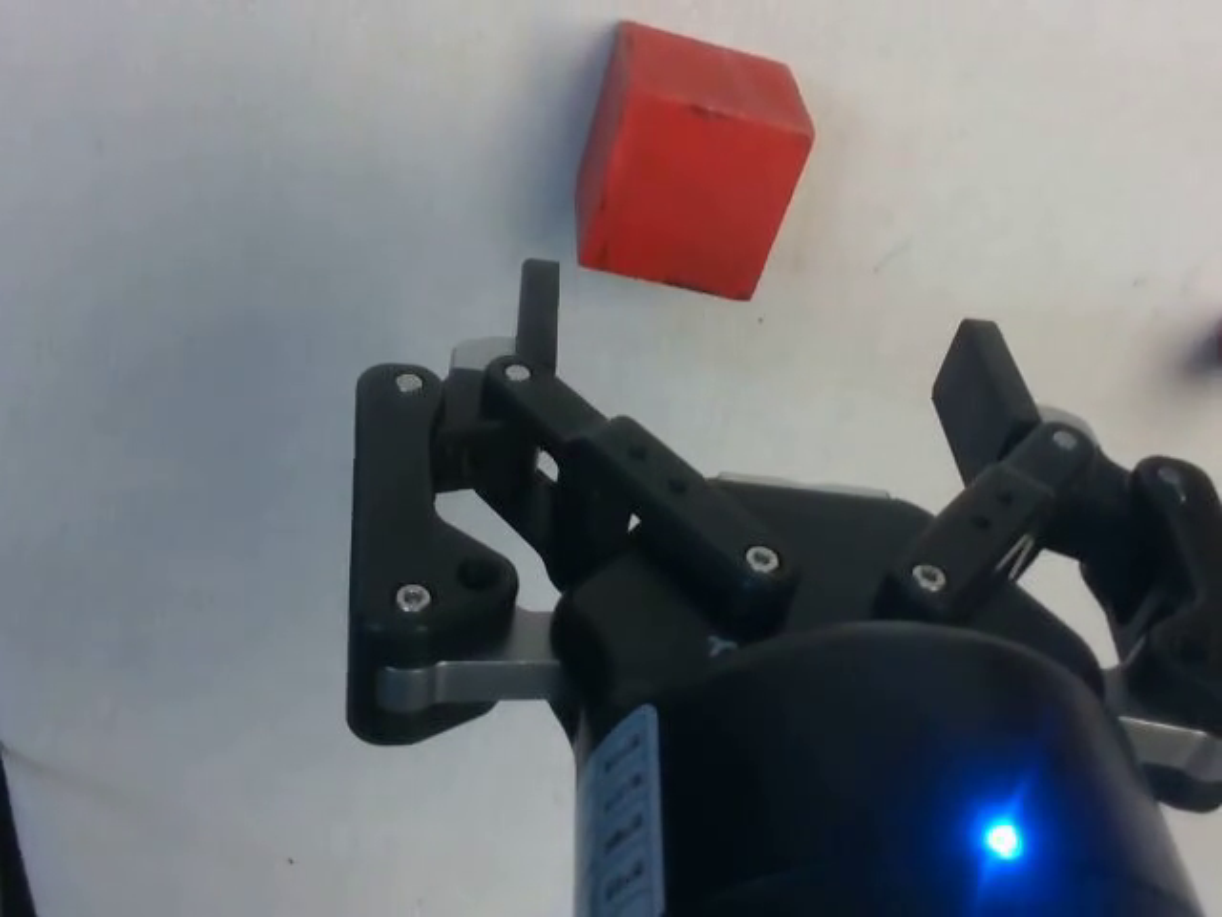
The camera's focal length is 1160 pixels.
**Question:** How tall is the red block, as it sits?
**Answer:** About 51mm.

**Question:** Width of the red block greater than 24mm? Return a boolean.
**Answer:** True

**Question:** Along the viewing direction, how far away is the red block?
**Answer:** About 290mm.

